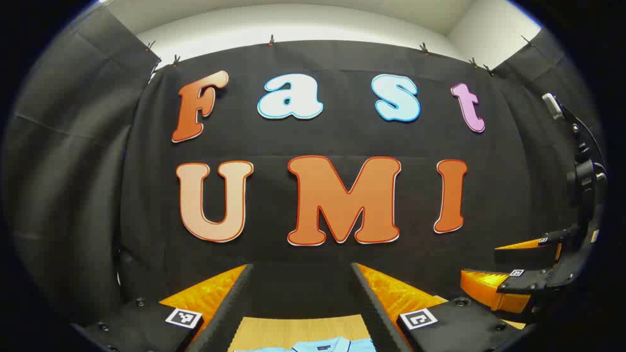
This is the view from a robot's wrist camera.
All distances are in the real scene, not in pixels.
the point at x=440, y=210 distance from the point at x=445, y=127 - 14.5 inches
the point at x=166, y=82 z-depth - 29.9 inches
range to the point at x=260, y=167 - 24.7 inches
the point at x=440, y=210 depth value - 23.8 inches
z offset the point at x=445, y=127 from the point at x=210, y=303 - 23.2 inches
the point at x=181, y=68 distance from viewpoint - 31.3 inches
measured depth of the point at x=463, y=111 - 26.6 inches
